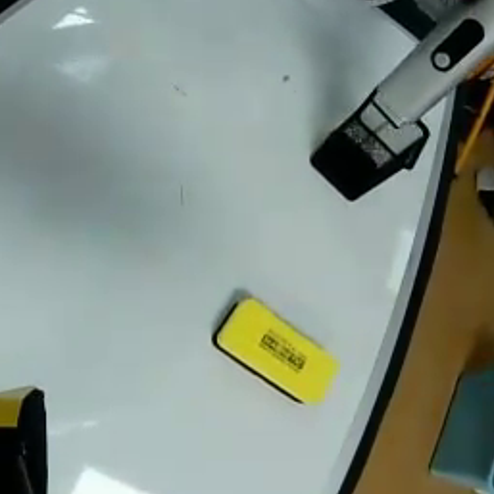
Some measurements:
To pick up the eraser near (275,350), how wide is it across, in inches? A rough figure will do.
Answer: 2
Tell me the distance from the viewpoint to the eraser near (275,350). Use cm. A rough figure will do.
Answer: 34
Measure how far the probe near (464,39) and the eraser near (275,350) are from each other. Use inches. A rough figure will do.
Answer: 12
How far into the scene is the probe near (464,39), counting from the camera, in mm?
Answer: 266
